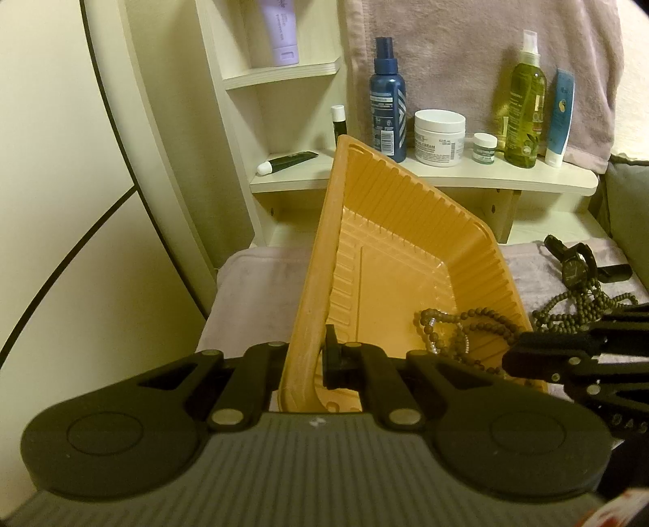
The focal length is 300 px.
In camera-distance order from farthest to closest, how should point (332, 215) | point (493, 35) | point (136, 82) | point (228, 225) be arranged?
point (228, 225)
point (136, 82)
point (493, 35)
point (332, 215)

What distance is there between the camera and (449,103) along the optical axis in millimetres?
320

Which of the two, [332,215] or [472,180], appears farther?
[472,180]

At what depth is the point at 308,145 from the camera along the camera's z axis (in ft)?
1.33

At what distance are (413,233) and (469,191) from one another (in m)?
0.15

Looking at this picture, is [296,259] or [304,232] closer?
[296,259]

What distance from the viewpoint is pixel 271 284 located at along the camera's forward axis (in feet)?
1.17

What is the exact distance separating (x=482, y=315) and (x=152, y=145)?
481 millimetres

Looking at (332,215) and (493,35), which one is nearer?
(332,215)

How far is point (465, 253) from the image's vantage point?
0.32 m

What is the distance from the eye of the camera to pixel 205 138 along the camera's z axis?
410 millimetres

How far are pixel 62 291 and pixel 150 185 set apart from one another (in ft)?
0.74

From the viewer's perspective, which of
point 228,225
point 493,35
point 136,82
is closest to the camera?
point 493,35

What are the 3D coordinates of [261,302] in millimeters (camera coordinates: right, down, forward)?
(-63, 48, 337)

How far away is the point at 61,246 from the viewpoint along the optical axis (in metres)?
0.28

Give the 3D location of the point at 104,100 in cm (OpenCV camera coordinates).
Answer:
(-31.6, -23.7, 32.3)

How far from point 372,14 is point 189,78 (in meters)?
0.26

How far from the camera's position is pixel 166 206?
0.46 m

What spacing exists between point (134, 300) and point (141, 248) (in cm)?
8.7

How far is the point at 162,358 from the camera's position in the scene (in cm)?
48.0

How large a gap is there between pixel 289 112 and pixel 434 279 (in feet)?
0.93

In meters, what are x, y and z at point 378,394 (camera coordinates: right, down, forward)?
(0.016, 0.034, 0.070)

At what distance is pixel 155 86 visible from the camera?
349 millimetres
